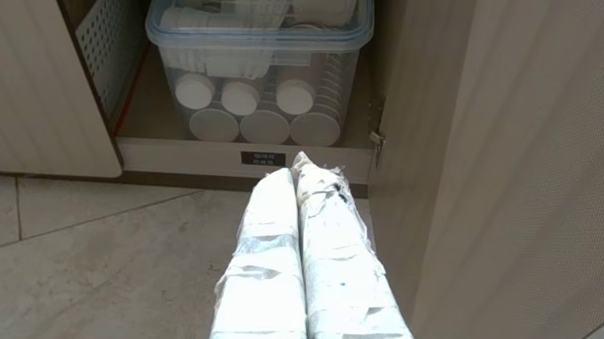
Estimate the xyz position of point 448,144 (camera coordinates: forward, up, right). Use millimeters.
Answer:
(479, 22, 129)

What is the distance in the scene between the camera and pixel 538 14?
324 millimetres

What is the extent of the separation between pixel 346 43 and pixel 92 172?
473 mm

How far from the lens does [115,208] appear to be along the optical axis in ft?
2.90

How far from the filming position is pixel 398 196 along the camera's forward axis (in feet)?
2.16

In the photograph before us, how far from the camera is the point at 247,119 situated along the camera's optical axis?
0.82 metres

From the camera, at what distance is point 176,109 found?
0.89 m

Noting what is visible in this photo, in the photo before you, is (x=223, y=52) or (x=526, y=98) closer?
(x=526, y=98)

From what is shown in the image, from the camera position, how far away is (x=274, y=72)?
75.3 centimetres

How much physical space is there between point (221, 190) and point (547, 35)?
26.70 inches

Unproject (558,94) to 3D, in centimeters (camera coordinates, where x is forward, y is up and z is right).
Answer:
(29.9, 4.0, 13.9)

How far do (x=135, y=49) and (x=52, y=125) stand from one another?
9.82 inches

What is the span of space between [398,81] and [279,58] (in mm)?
162

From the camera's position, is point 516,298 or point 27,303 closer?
point 516,298

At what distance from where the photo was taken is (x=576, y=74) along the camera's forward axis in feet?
0.93

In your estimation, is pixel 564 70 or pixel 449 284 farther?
pixel 449 284

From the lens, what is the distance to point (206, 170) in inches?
34.12

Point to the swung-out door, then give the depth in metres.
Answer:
(541, 159), 0.314 metres
